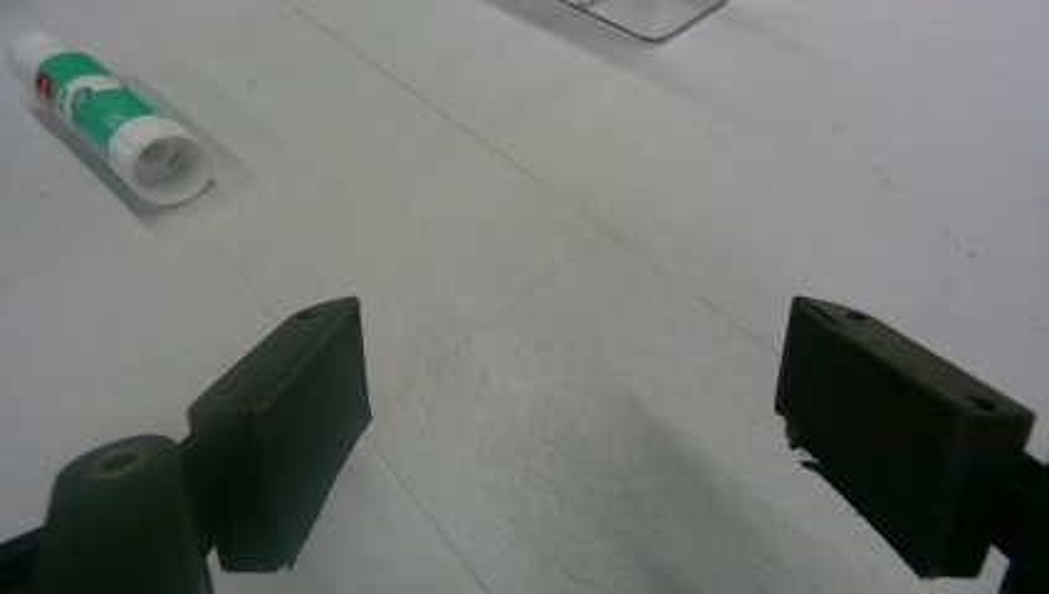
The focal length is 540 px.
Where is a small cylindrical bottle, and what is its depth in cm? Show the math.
Location: (154, 154)
Edges: (84, 139), (131, 91)
Span in pixels = √((131 - 84)² + (139 - 91)²) = 67 px
Physical span ≈ 2.1 cm
Distance from the camera = focal length × physical span / span in pixels = 540 × 2.1 / 67 = 16.9 cm
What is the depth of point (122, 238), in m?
0.17
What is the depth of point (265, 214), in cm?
17.7
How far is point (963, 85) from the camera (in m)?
0.21
